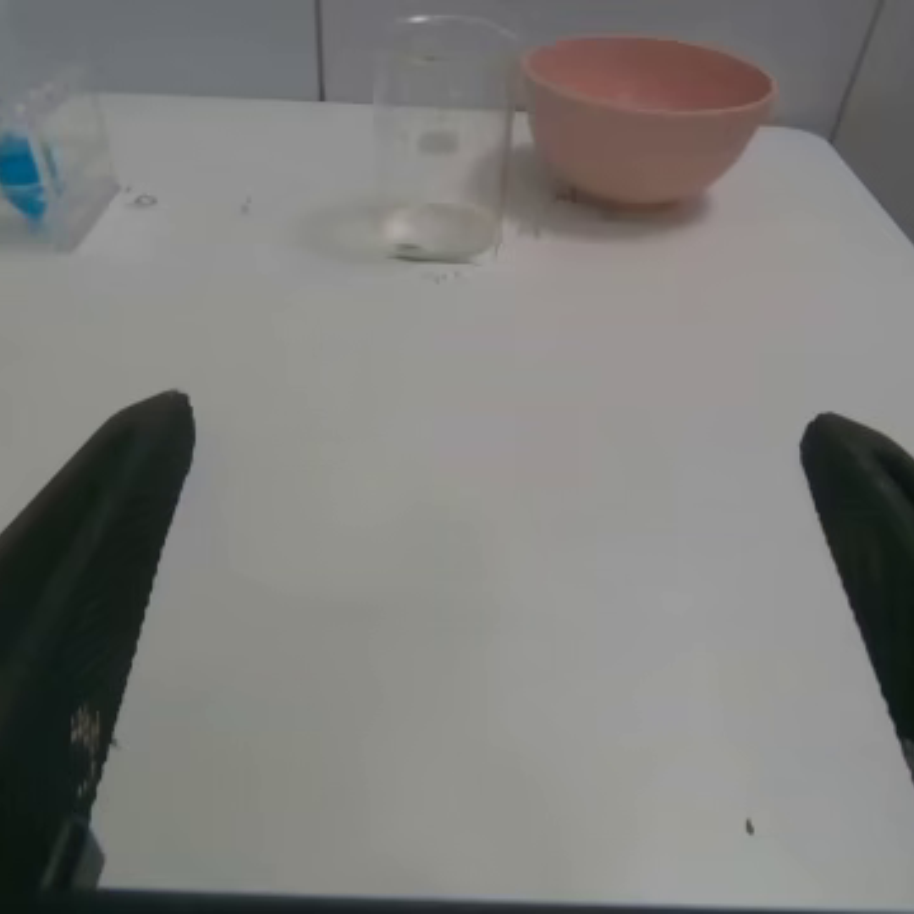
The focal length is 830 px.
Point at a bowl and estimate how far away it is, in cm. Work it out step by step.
Position in the image: (663, 143)
Edges: (531, 120), (765, 120)
Size in the image = 765 − 531 = 234 px
Physical size ≈ 12.8 cm
Depth = focal length × physical size / size in the image = 830 × 12.8 / 234 = 45.4 cm
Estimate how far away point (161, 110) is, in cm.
61.8
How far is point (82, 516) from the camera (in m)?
0.090
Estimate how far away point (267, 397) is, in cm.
35.7
